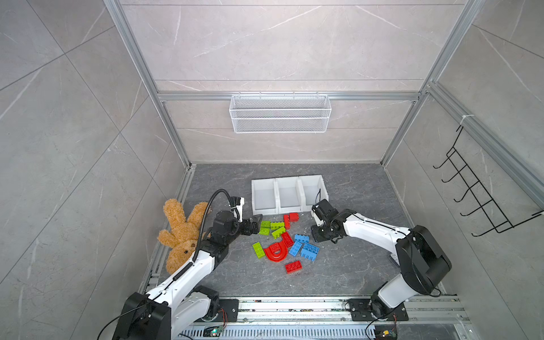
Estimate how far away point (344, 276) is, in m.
0.830
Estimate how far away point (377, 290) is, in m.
0.672
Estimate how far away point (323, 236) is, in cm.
79.4
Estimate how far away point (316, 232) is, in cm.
81.6
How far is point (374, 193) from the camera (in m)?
1.100
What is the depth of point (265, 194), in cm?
109.9
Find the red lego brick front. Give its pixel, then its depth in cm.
(295, 265), 83.5 cm
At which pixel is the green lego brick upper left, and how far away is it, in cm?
(267, 223), 97.5 cm
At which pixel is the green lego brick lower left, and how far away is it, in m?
(265, 231), 0.945 m
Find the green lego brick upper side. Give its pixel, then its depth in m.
(273, 225), 0.944 m
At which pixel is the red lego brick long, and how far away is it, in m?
(286, 220), 0.965 m
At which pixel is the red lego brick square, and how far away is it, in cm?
(293, 217), 98.1 cm
